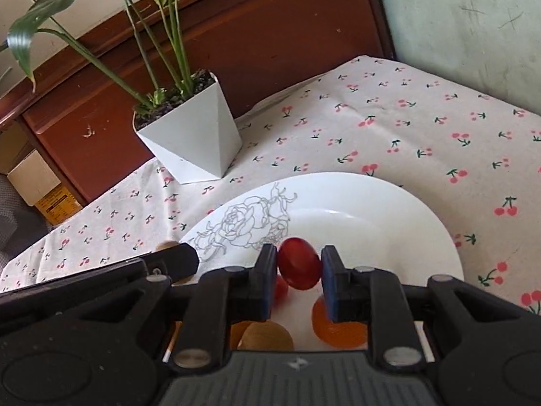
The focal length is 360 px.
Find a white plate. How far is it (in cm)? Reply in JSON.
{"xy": [374, 222], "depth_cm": 21.5}
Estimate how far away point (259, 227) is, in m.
0.251
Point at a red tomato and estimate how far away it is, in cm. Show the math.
Position in the image: (300, 265)
Opposite edges: (282, 275), (315, 251)
Size in pixels = sqrt((315 - 282)^2 + (275 - 251)^2) = 41 px
True size: about 1.6 cm
Distance = focal length * true size / size in pixels = 360 * 1.6 / 41 = 14.0 cm
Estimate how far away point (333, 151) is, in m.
0.302
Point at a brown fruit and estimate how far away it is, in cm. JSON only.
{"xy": [260, 337], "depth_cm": 15.6}
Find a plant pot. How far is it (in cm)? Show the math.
Position in the image: (196, 142)
Opposite edges: (157, 158), (232, 117)
Size in pixels = sqrt((232 - 157)^2 + (158 - 117)^2) = 85 px
True size: about 8.0 cm
Distance = focal length * true size / size in pixels = 360 * 8.0 / 85 = 33.9 cm
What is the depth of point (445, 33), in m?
0.341
